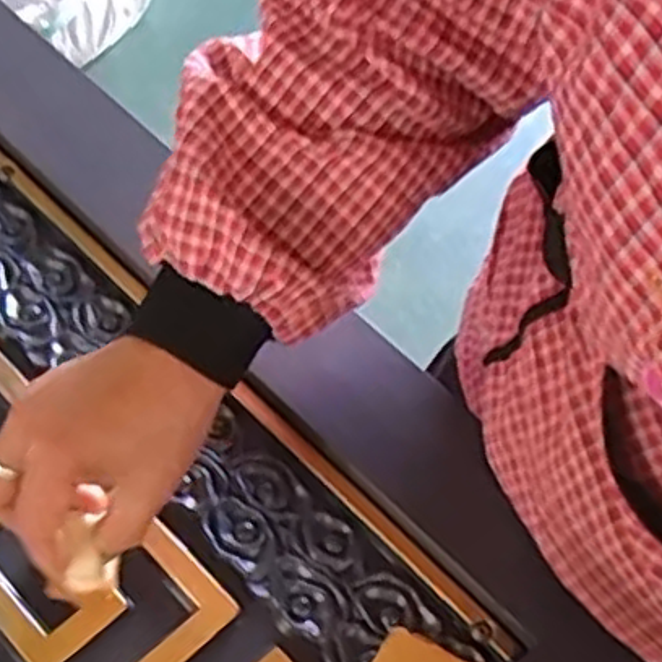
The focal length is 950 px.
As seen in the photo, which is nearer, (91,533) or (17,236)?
(91,533)

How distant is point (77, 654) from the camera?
41.9 cm

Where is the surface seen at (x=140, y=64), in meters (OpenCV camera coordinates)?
(-0.347, -0.466, 1.743)

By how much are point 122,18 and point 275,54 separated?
1.381 m

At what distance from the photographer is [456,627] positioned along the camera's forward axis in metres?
0.454

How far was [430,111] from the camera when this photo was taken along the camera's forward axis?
0.388 m

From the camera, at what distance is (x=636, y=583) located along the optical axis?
1.237 ft

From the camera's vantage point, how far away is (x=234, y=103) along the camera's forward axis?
1.250 ft

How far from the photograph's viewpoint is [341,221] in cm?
38.9

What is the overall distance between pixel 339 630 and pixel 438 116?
23.4 cm

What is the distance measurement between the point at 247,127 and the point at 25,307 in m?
0.209

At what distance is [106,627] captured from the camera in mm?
423

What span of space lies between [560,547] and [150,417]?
0.624 ft

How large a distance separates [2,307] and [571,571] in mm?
328

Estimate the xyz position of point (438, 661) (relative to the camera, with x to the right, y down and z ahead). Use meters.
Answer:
(0.038, 0.119, 0.333)

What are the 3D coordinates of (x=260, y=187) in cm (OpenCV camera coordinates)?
(-2.9, -5.5, 38.4)

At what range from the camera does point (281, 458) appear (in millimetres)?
489

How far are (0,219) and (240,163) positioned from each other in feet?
0.756

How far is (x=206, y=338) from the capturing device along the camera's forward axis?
39.9cm
